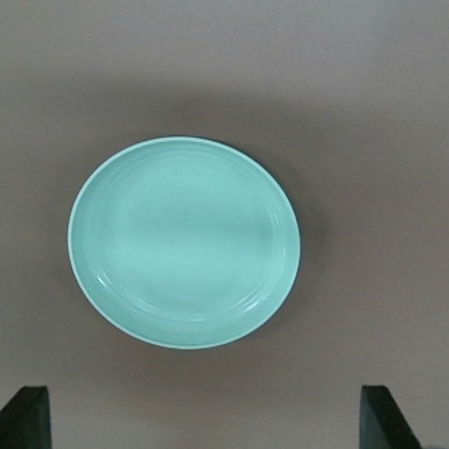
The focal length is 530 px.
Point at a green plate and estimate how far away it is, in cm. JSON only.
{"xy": [183, 238], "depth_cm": 46.9}
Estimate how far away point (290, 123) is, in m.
0.44
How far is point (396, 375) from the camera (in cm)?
51.9
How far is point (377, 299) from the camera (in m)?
0.49
